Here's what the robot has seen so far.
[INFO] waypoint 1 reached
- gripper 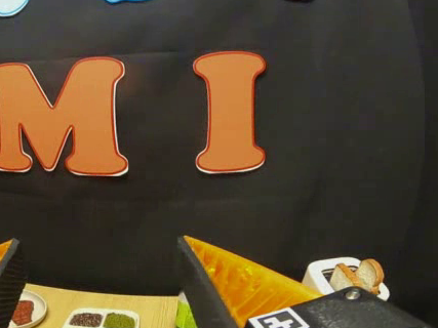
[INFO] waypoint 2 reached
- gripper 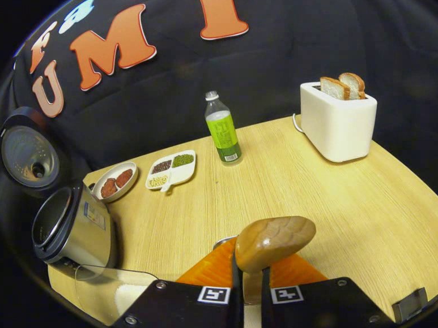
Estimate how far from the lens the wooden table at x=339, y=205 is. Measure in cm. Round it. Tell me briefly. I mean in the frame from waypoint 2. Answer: The camera is 27 cm from the wooden table at x=339, y=205.
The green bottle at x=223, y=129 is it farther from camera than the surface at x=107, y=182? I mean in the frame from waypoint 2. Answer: no
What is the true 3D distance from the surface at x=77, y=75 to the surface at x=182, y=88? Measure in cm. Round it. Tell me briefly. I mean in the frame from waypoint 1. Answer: About 25 cm apart.
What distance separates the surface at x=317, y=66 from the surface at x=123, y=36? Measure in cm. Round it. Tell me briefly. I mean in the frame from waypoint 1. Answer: Approximately 48 cm.
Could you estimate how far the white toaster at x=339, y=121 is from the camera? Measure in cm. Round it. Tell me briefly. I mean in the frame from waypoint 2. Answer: The camera is 28 cm from the white toaster at x=339, y=121.
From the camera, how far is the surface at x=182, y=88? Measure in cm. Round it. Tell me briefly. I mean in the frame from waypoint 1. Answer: I'd say 72 cm.
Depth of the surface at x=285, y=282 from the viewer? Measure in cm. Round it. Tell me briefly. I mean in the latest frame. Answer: 8 cm from the camera.
